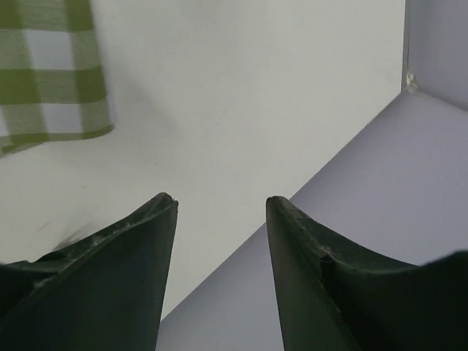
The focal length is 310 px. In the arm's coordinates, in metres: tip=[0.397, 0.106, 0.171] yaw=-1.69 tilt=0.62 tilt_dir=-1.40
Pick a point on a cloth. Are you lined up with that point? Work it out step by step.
Cloth: pixel (39, 86)
Going straight down, the gripper lands at: (115, 82)
Gap right in the image ≈ -0.052 m
Gap up in the image ≈ 0.014 m
Image right, in the arm's axes = (cos(yaw), sin(yaw)) = (cos(-1.69), sin(-1.69)) = (-0.119, -0.993)
Image up, in the arm's axes = (-sin(yaw), cos(yaw)) = (0.993, -0.119)
Move = gap right × image right + gap up × image up = -0.052 × (-0.119, -0.993) + 0.014 × (0.993, -0.119) = (0.020, 0.050) m
Goal = tip + move = (0.397, 0.106) + (0.020, 0.050) = (0.417, 0.156) m
Length of the move = √(0.020² + 0.050²) = 0.054 m
Lined up (within 0.02 m)? 0.054 ≥ 0.02, so no
